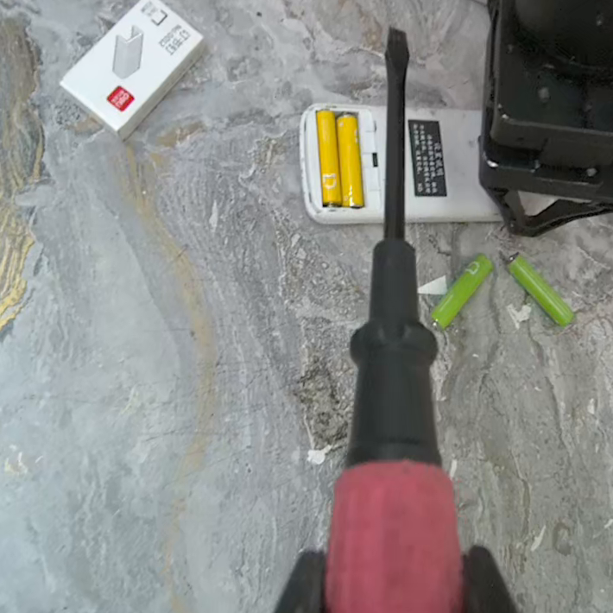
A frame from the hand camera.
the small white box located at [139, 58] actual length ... 0.06 m
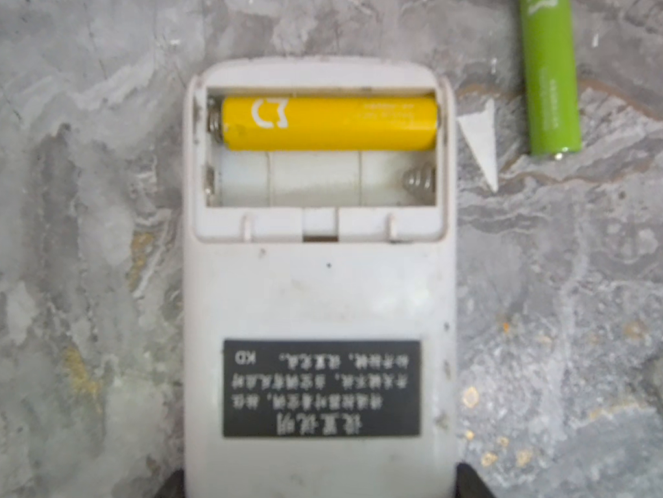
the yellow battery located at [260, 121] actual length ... 0.04 m
